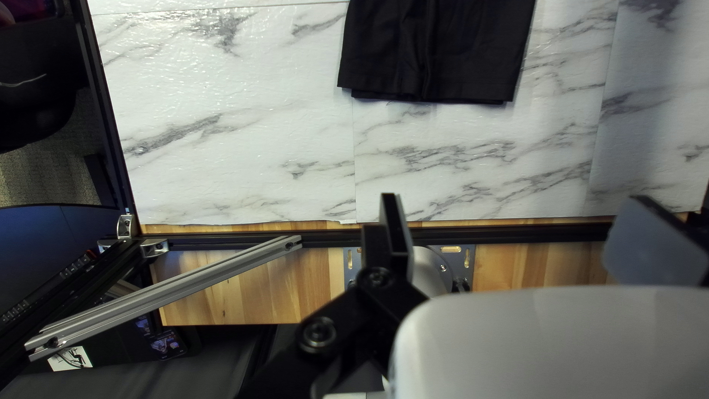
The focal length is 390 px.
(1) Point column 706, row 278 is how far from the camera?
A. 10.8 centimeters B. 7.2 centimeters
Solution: A. 10.8 centimeters
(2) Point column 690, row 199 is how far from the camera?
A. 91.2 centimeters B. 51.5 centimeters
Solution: B. 51.5 centimeters
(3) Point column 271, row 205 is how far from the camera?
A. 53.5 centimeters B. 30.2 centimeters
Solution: A. 53.5 centimeters
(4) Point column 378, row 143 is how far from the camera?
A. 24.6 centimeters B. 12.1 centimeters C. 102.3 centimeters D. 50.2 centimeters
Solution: D. 50.2 centimeters
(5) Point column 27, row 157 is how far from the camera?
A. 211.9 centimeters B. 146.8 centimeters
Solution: B. 146.8 centimeters
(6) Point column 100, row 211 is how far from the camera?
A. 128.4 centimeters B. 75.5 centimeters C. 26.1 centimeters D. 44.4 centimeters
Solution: B. 75.5 centimeters
